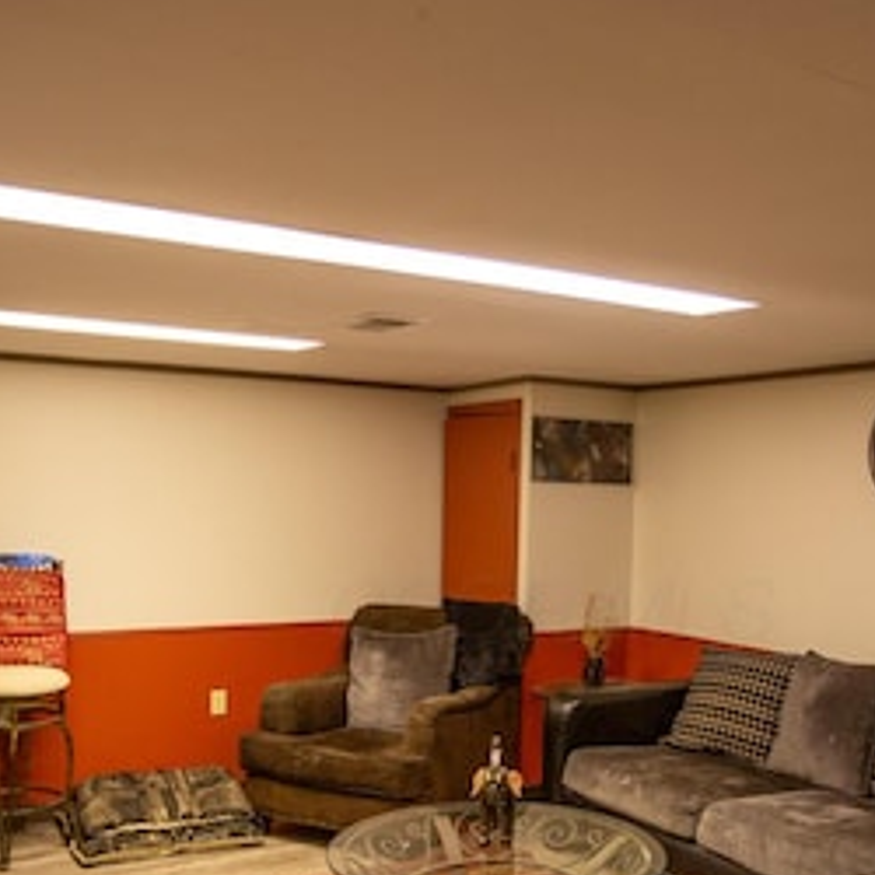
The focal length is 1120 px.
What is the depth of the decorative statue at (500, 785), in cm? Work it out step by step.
Edge pixels: (501, 735), (487, 845)
Real size ≈ 34.6 cm
Size in the image = √((501 - 487)² + (845 - 735)²) = 111 px
Distance from the camera = focal length × real size / size in the image = 1120 × 34.6 / 111 = 349.1 cm
